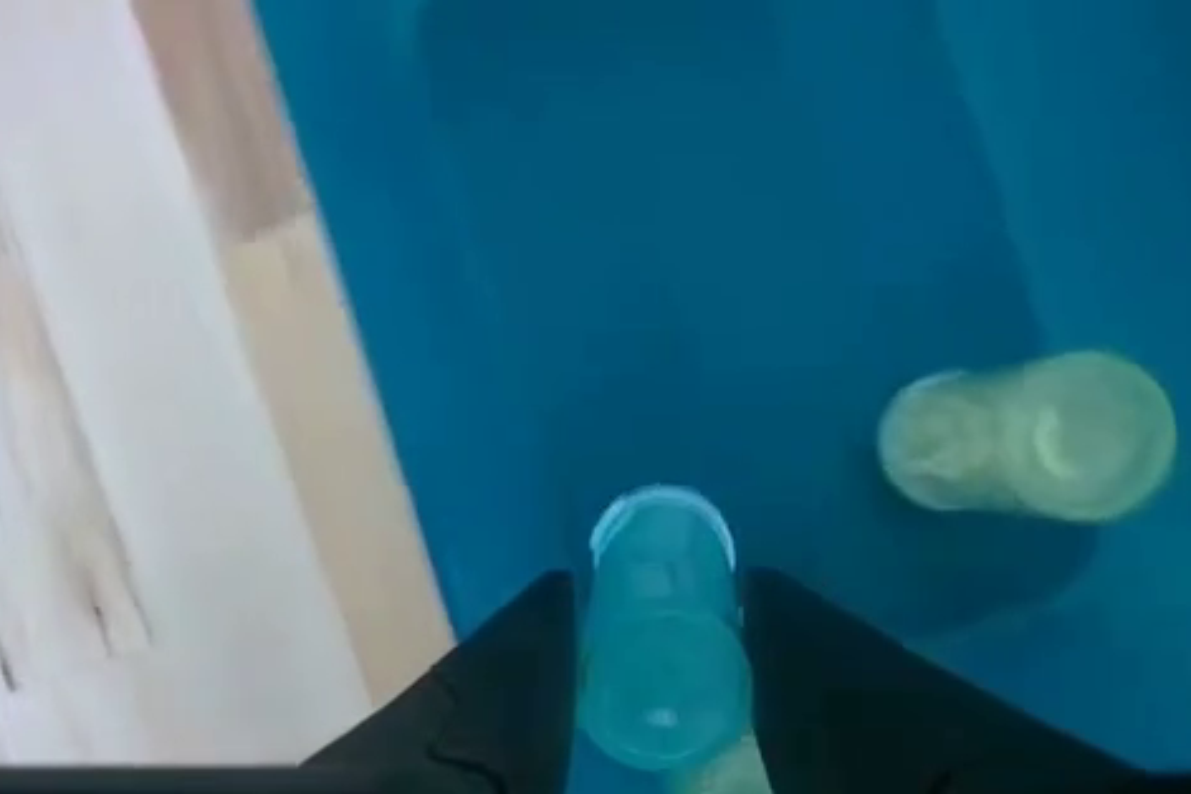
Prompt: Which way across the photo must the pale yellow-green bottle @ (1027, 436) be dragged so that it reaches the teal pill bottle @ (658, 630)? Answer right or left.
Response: Left

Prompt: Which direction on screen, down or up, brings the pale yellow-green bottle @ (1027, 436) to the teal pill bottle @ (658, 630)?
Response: Down

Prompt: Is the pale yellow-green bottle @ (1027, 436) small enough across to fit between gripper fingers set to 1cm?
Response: No

